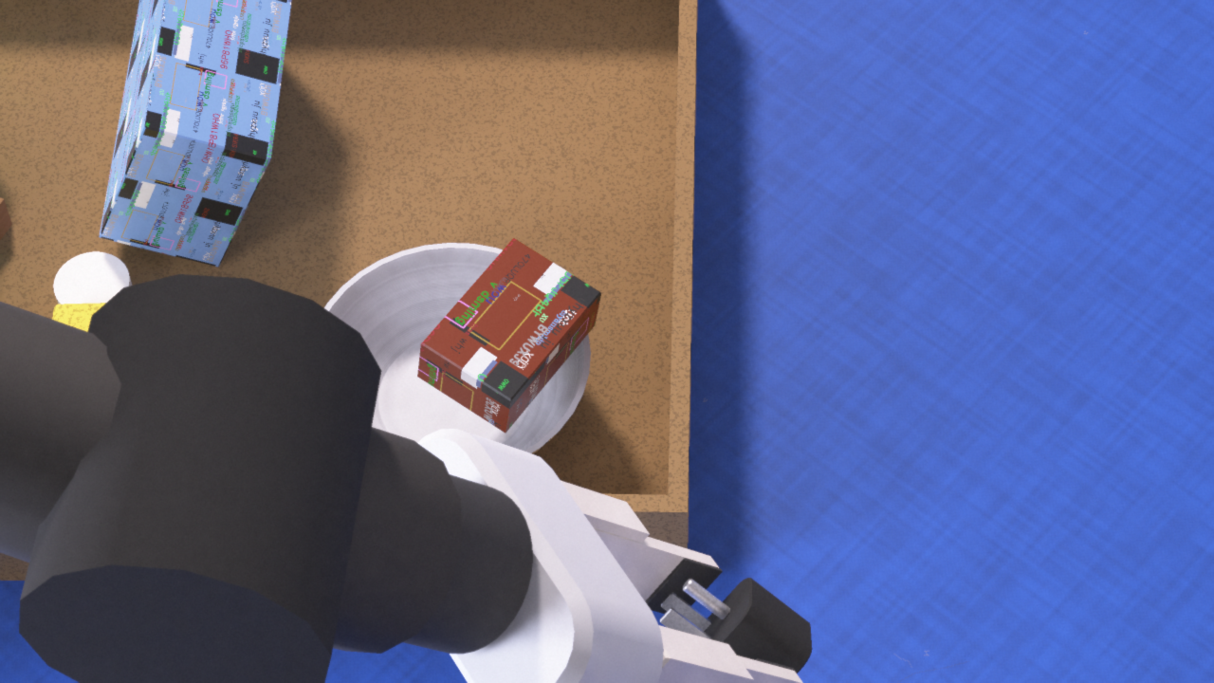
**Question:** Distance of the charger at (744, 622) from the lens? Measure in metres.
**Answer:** 0.91 m

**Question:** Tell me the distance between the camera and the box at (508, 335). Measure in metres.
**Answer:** 1.29 m

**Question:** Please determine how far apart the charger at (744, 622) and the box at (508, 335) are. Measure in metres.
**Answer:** 0.40 m

